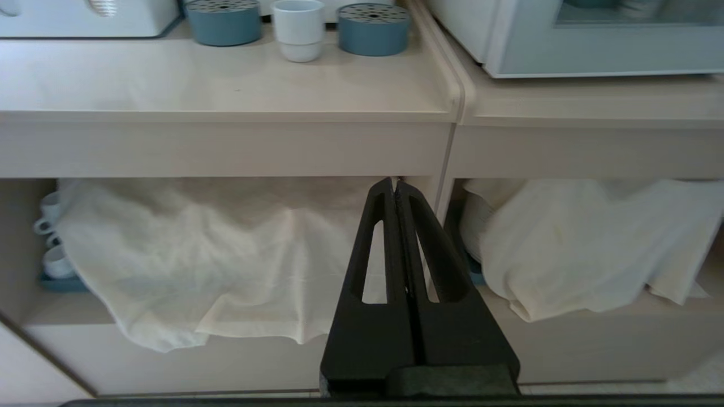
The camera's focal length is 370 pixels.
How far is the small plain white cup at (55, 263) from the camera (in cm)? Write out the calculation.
Real size ~ 6.9 cm
Edges: (48, 249), (63, 278)
Size in the image = sqrt((63 - 48)**2 + (278 - 249)**2) = 33 px
Depth = focal length * real size / size in the image = 370 * 6.9 / 33 = 77.4 cm
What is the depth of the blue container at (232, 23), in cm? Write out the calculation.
Real size ~ 11.1 cm
Edges: (189, 23), (261, 23)
Size in the image = 261 - 189 = 72 px
Depth = focal length * real size / size in the image = 370 * 11.1 / 72 = 57.0 cm
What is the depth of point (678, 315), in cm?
82.2
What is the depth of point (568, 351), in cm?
92.0
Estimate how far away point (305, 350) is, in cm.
85.6
